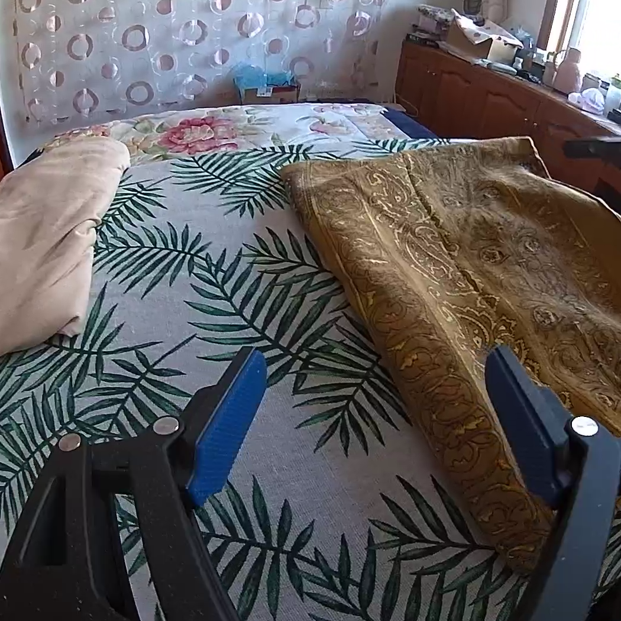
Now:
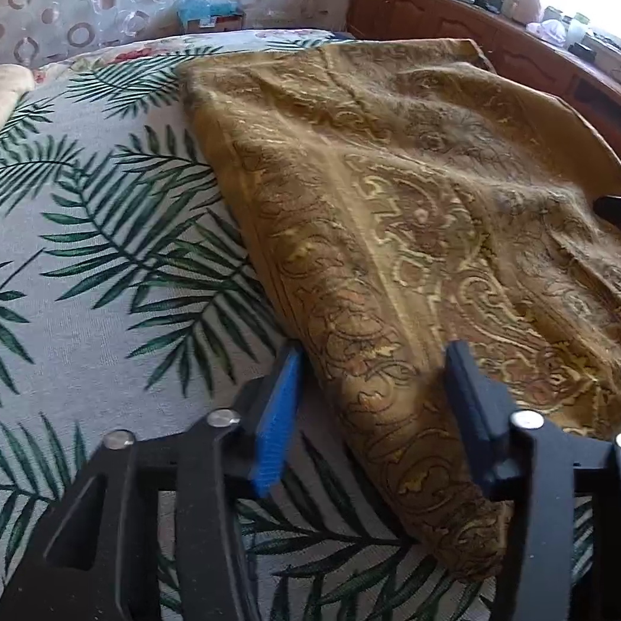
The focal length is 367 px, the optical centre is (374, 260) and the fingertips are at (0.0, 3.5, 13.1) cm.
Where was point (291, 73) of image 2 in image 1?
[380, 173]
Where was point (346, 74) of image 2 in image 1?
[424, 177]
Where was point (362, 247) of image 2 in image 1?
[452, 350]
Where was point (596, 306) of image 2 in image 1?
[617, 398]
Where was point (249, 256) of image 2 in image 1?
[380, 354]
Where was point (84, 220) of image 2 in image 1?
[232, 314]
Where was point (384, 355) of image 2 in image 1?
[471, 428]
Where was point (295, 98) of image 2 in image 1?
[384, 209]
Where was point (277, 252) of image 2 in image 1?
[393, 362]
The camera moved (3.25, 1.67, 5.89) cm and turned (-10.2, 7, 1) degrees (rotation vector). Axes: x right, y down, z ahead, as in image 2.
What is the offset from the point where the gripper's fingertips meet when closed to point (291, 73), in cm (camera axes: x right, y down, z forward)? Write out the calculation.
Same point in image 1: (380, 173)
Lens distortion: too large to triangulate
Depth ≈ 22.3 cm
Right of the camera ≈ -5.7 cm
Down from the camera ≈ -12.8 cm
Offset = (right, down, depth) − fingertips = (-5.7, -12.8, 22.3) − (0.0, 3.5, 13.1) = (-5.7, -16.3, 9.2) cm
Between the fingers? no
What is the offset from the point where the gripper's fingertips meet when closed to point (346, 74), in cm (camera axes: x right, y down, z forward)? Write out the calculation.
Same point in image 1: (424, 177)
Lens distortion: too large to triangulate
Depth ≈ 23.4 cm
Right of the camera ≈ -2.0 cm
Down from the camera ≈ -13.1 cm
Offset = (right, down, depth) − fingertips = (-2.0, -13.1, 23.4) − (0.0, 3.5, 13.1) = (-2.0, -16.6, 10.3) cm
Between the fingers? no
